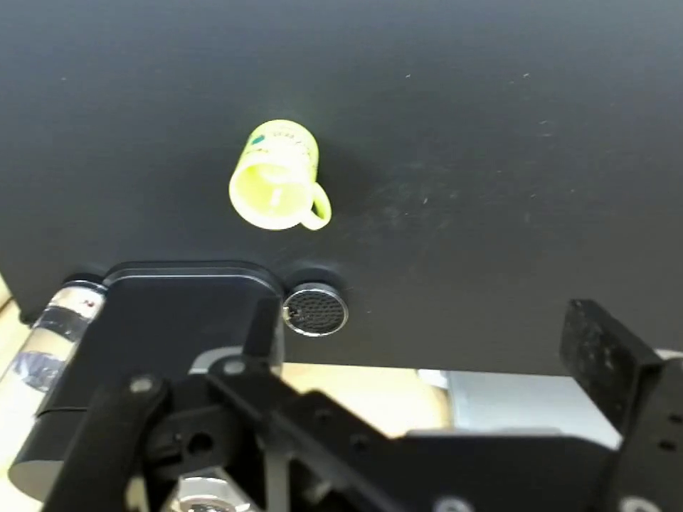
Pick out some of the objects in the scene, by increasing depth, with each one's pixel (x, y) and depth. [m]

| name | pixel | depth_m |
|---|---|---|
| yellow mug | [273, 185] | 0.599 |
| round metal mesh speaker | [311, 309] | 0.742 |

